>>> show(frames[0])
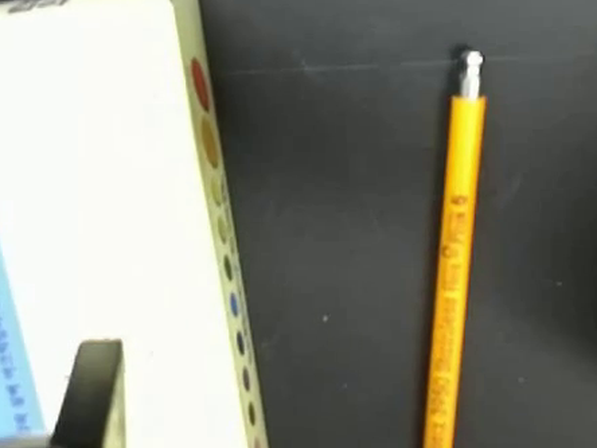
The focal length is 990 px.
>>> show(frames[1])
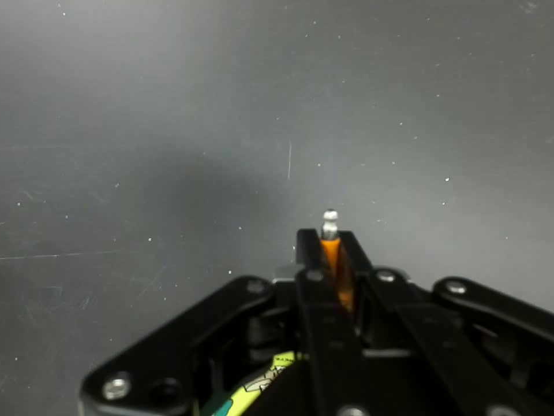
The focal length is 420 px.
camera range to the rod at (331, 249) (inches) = 6
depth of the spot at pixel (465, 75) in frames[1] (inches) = 11
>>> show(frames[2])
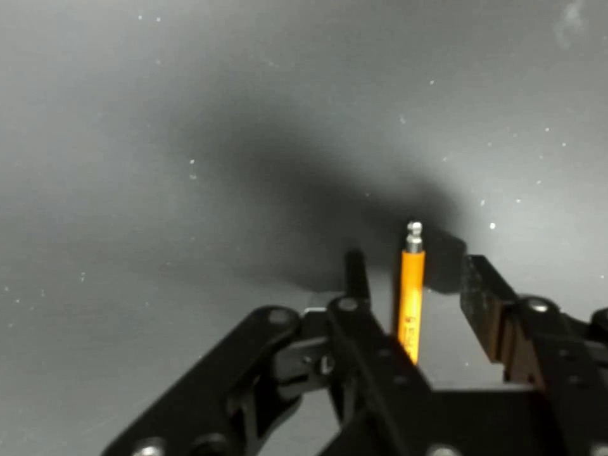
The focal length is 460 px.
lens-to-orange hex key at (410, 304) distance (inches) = 7
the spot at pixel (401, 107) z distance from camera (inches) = 6
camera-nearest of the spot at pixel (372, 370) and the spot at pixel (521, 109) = spot at pixel (372, 370)
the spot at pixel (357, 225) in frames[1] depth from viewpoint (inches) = 11
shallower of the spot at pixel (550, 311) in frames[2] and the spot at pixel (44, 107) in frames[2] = spot at pixel (550, 311) in frames[2]
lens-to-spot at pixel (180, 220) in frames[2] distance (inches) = 6
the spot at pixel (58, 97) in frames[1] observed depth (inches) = 10
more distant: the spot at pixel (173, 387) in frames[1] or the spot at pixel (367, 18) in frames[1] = spot at pixel (367, 18) in frames[1]
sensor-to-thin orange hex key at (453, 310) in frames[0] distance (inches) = 10
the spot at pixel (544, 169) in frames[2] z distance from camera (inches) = 6
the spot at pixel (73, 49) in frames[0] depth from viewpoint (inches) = 8
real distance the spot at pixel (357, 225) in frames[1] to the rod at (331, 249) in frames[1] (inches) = 5
